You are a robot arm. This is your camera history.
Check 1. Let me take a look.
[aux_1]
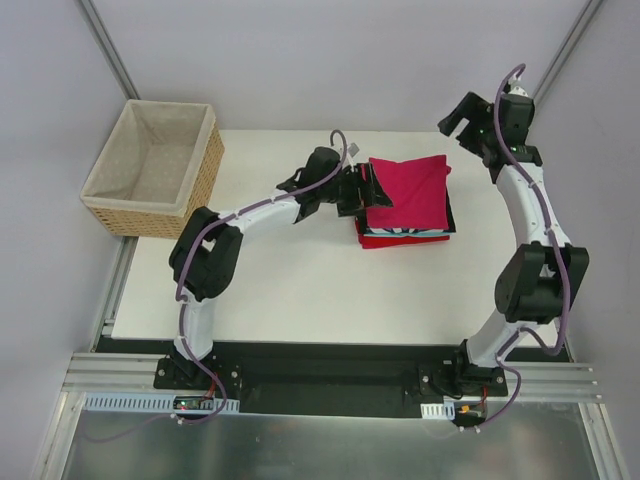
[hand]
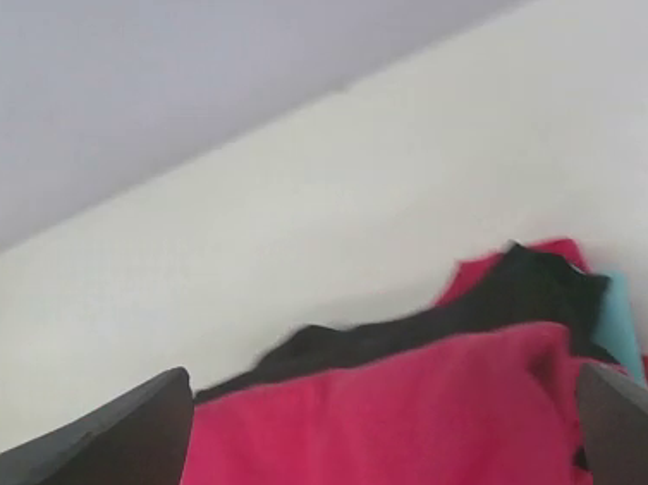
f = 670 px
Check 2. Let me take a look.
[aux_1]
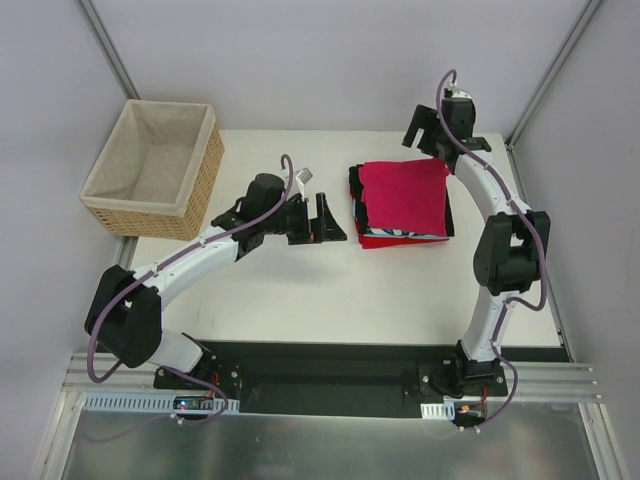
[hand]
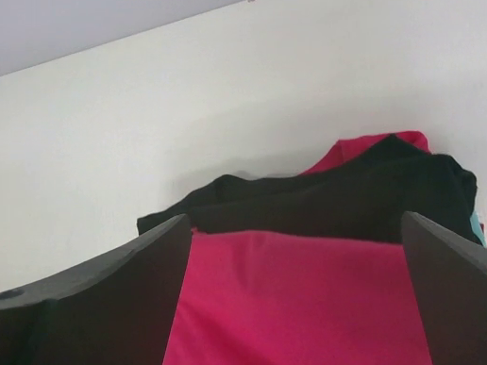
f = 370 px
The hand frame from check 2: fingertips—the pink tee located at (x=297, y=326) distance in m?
About 0.09 meters.
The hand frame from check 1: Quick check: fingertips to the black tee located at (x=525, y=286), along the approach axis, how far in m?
Approx. 0.11 meters.
